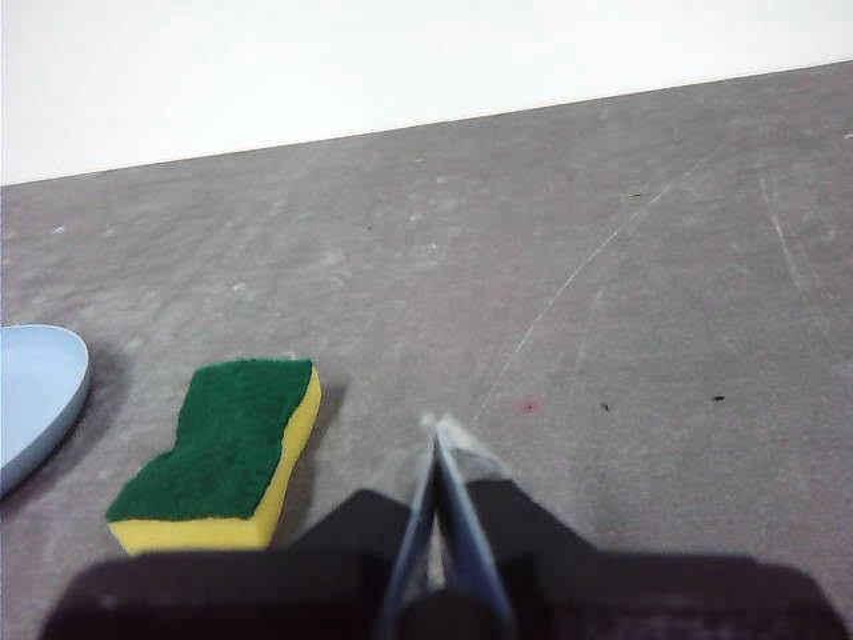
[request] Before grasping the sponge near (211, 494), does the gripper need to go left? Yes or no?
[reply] yes
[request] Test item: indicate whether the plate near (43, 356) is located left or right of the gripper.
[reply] Confirmed: left.
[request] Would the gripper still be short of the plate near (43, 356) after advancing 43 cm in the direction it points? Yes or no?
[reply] no
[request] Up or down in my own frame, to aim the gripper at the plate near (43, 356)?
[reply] For pointing at the plate near (43, 356), the required vertical shift in the gripper's own frame is down.
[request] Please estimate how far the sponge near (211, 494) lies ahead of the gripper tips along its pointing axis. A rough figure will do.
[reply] Approx. 9 cm.
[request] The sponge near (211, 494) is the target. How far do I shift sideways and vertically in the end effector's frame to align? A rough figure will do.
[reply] Move the gripper 9 cm left and 9 cm down.
